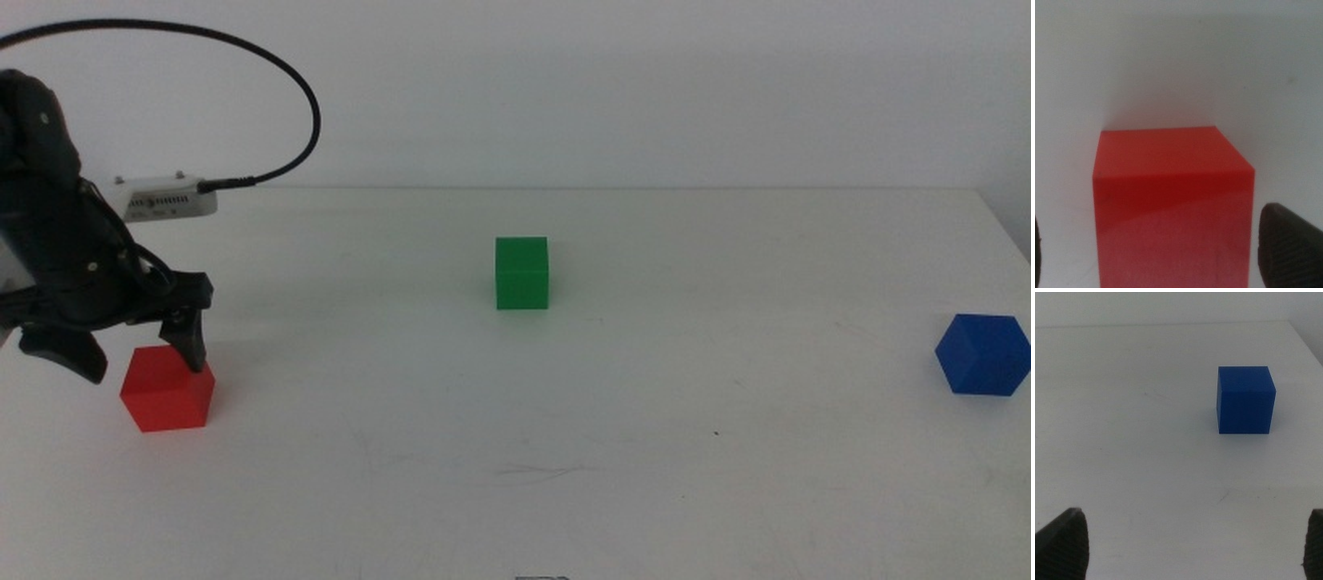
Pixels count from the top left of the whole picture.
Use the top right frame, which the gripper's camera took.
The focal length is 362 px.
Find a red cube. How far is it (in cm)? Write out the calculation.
Location: (1174, 204)
Edge pixels: (1094, 207), (1252, 207)
Size in the image = 1252 − 1094 = 158 px
Physical size ≈ 5.3 cm
Distance = focal length × physical size ÷ size in the image = 362 × 5.3 ÷ 158 = 12.1 cm
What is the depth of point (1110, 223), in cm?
11.8
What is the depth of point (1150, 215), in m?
0.118
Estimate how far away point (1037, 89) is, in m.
0.154
